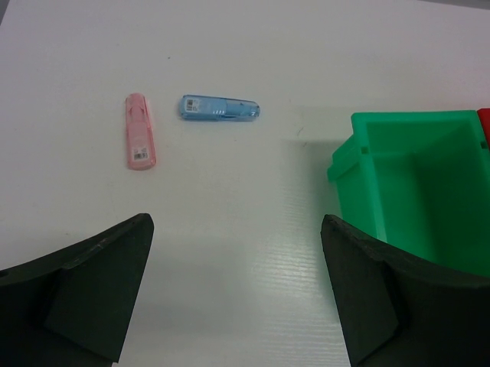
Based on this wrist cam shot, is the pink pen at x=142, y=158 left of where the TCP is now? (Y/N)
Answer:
Y.
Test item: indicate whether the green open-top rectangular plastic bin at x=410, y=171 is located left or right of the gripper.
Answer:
Right.
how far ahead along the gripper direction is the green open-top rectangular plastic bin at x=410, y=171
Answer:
13.7 centimeters.
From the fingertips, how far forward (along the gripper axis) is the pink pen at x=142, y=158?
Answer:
12.5 centimeters.
